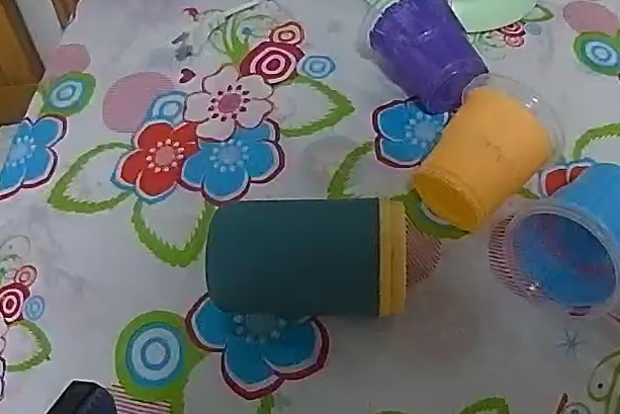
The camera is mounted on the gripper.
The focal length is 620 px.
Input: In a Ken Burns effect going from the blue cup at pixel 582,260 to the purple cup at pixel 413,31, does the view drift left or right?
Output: left
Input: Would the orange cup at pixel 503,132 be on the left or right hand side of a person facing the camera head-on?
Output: left
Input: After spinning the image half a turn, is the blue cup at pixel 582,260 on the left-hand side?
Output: yes
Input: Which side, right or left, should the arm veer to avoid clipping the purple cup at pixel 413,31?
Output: left
